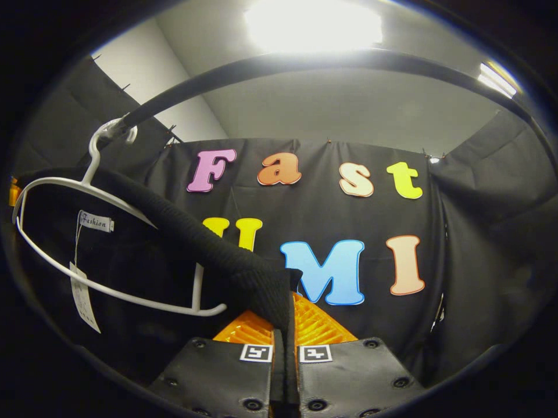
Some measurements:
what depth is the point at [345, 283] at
65.4 cm.

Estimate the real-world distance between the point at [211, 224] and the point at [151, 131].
89.2 cm.

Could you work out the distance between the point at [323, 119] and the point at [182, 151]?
170.2 cm.

